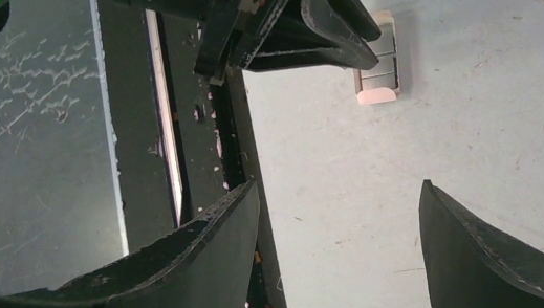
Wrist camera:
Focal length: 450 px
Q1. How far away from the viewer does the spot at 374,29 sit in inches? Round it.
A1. about 10 inches

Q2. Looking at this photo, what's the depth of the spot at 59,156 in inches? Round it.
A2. about 20 inches

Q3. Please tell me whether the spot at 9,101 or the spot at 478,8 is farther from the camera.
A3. the spot at 9,101

